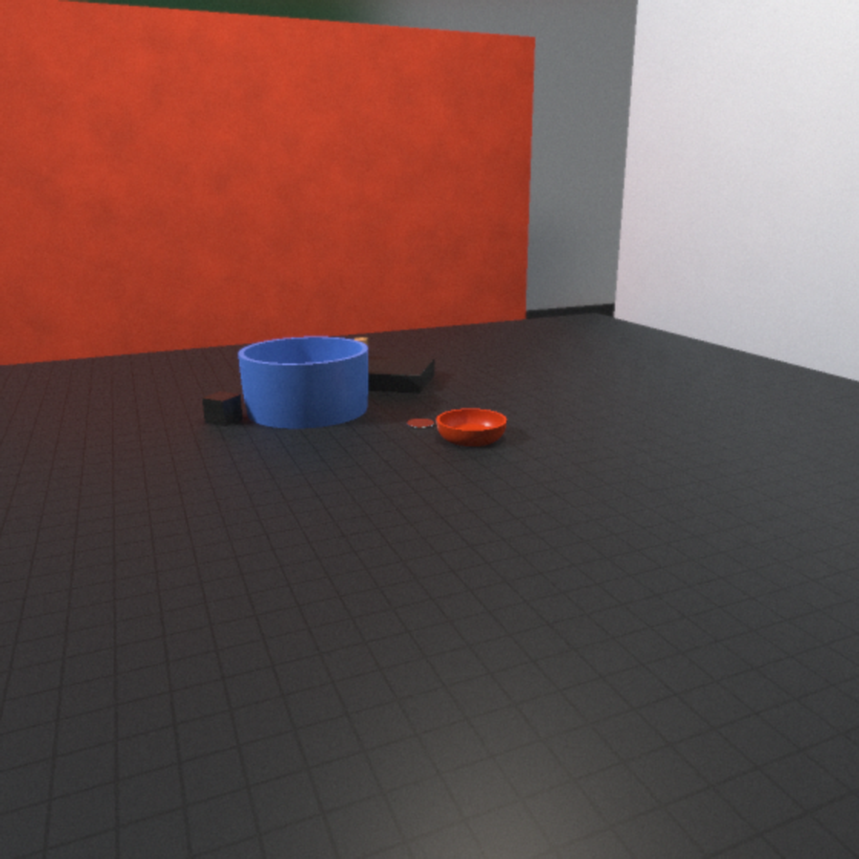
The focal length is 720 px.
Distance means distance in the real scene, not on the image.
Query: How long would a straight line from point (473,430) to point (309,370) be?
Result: approx. 152 millimetres
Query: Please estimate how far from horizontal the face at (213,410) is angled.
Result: approx. 90°
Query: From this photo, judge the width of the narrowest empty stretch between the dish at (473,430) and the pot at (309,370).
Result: approx. 85 millimetres
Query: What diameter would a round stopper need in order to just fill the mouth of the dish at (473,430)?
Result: approx. 54 millimetres
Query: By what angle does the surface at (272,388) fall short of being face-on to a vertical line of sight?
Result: approx. 88°
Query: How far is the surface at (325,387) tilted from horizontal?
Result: approx. 88°
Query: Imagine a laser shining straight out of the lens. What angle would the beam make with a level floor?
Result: approx. 19°
